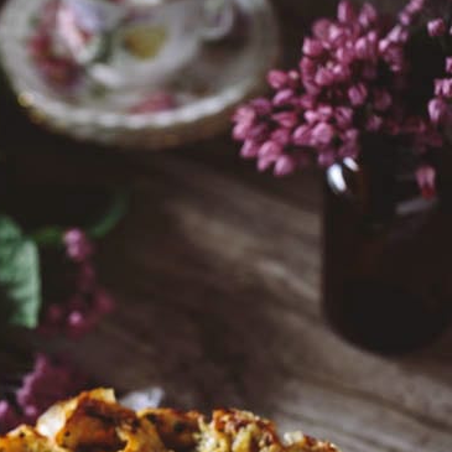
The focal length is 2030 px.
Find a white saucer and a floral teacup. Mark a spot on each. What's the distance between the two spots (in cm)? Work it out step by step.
White saucer: at (138, 109), depth ≈ 108.5 cm
Floral teacup: at (139, 32), depth ≈ 106.3 cm
Offset across the image ≈ 3.7 cm
Depth offset = 108.5 - 106.3 = 2.2 cm
Straight-line distance = √(offset across the image² + depth offset²) = √(3.7² + 2.2²) = 4.3 cm
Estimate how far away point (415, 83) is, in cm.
88.1
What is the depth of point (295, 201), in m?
1.076
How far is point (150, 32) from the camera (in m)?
1.064
